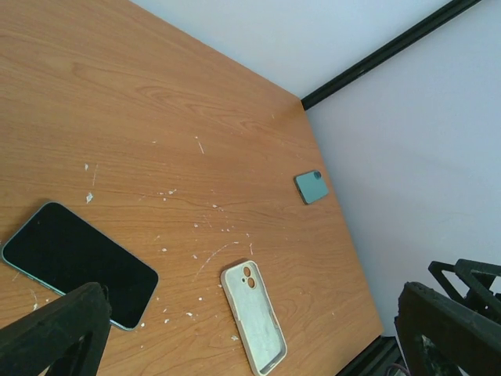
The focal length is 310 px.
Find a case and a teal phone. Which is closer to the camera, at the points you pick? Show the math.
Case: pixel (260, 330), depth ≈ 45.0 cm
Teal phone: pixel (311, 187), depth ≈ 76.6 cm
Comparison: 45.0 < 76.6
Closer to the camera: case
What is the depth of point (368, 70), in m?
0.876
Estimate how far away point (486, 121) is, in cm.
69.5
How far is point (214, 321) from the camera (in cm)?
40.1
